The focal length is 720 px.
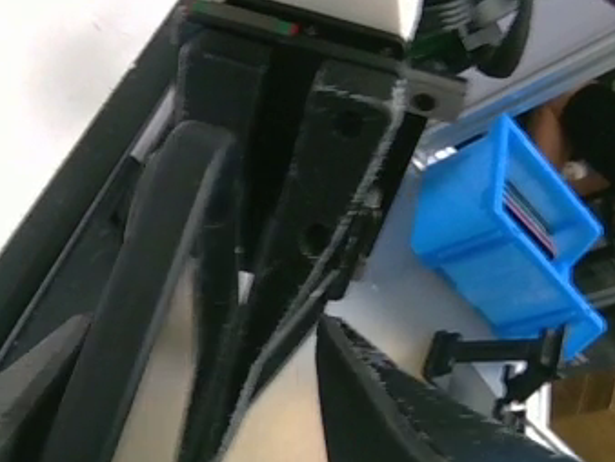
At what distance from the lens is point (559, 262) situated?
907mm

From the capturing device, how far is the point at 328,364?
126mm

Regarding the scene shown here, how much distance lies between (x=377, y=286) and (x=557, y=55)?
0.323 metres

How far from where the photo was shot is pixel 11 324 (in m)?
0.425

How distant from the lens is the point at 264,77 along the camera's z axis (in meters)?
0.182

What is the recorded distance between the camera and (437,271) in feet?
2.675

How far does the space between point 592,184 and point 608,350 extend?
147.1 centimetres

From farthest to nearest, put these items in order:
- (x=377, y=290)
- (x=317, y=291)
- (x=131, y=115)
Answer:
1. (x=377, y=290)
2. (x=131, y=115)
3. (x=317, y=291)

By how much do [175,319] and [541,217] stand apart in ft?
2.757

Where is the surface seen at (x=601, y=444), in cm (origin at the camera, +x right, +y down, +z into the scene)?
(97.3, 71.6, 249.9)

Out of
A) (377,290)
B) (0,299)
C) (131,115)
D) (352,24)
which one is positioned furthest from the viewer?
(377,290)

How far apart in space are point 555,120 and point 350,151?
208.5 centimetres

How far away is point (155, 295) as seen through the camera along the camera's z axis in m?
0.091

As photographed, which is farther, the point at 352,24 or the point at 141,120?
the point at 141,120

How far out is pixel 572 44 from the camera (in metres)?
0.791

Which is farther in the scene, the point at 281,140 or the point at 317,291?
the point at 317,291

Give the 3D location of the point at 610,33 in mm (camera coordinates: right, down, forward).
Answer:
(305, -201, 772)

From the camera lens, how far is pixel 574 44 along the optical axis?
31.16 inches

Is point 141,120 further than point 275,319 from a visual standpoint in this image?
Yes

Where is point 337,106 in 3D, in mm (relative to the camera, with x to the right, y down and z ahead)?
(7, -30, 176)

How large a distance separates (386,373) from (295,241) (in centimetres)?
8.2

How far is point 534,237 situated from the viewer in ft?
2.806

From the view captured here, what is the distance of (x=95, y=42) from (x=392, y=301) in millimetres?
379
